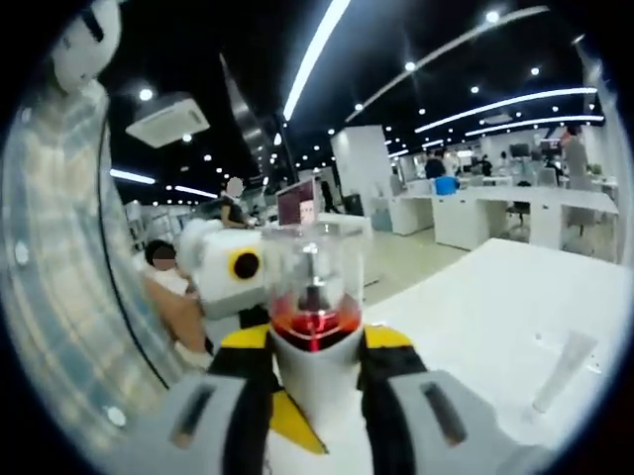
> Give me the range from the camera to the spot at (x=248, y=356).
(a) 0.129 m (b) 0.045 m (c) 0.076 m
c
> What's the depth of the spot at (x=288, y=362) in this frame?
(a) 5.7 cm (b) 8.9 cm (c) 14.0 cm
b
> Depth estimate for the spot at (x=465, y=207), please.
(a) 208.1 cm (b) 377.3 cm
a
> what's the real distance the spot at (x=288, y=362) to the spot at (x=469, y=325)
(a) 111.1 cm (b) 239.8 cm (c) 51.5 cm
c
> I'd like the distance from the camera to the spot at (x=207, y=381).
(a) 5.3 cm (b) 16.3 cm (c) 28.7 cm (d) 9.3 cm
a
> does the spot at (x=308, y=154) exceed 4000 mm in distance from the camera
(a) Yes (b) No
a
